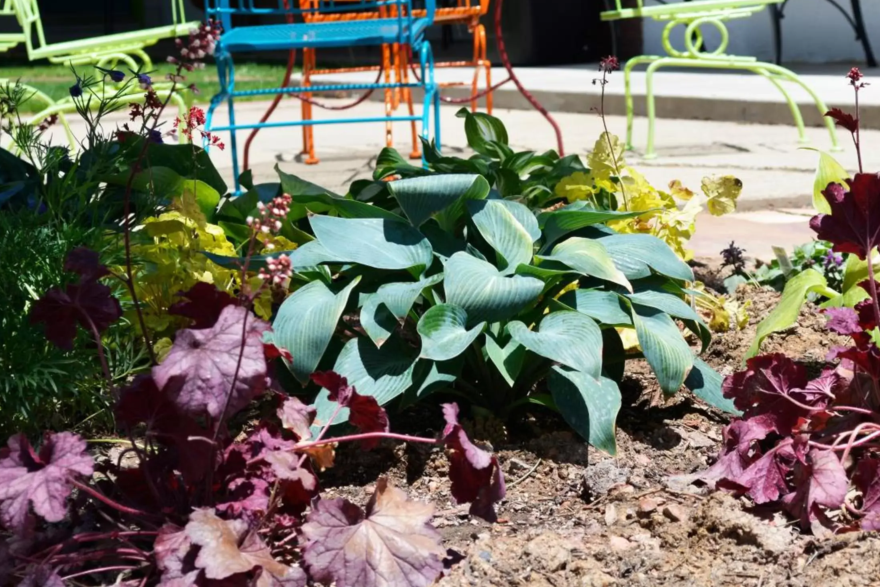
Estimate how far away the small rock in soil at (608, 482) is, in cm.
206.2
